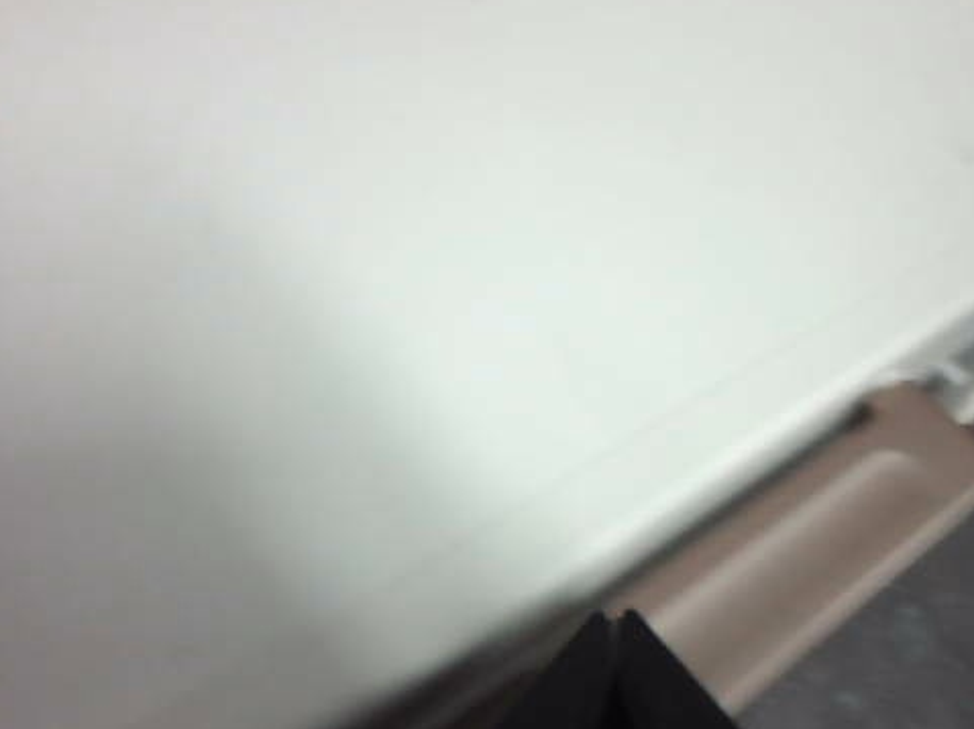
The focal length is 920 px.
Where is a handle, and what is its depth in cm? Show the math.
Position in the image: (826, 538)
Endpoints: (767, 490), (863, 604)
Size in the image = sqrt((863 - 767)^2 + (604 - 490)^2) = 149 px
Physical size: about 2.4 cm
Depth = focal length * physical size / size in the image = 920 * 2.4 / 149 = 14.8 cm
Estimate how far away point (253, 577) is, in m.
0.124
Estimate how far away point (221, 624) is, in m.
0.120
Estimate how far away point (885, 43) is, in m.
0.220
